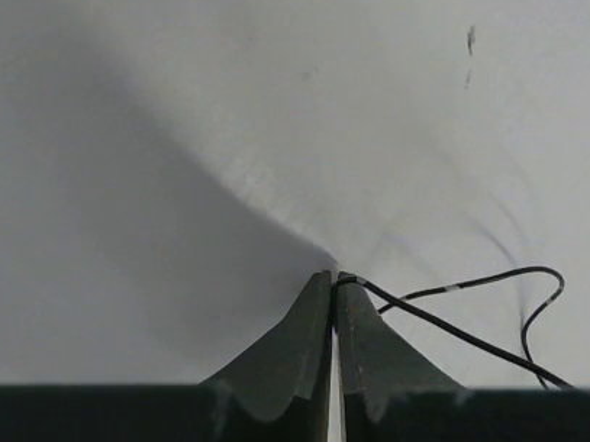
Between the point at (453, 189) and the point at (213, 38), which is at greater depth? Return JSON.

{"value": "point at (453, 189)"}

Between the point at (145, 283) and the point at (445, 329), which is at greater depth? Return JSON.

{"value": "point at (445, 329)"}

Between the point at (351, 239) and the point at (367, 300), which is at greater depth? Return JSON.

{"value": "point at (351, 239)"}

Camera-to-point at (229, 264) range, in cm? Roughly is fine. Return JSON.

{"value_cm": 14}

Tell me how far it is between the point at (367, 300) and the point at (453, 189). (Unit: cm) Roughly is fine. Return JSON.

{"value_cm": 6}

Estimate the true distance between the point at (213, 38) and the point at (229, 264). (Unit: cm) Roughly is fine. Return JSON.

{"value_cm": 5}

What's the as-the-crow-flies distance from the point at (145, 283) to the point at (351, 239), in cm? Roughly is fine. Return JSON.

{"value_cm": 5}

